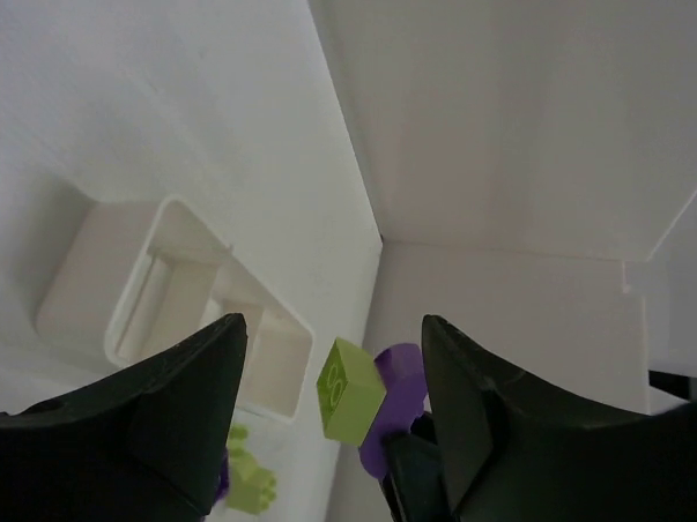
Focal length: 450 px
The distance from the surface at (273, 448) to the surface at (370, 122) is 19.7 inches.
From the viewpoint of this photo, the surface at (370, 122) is 28.5 inches away.
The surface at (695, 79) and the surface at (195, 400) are 26.7 inches apart.
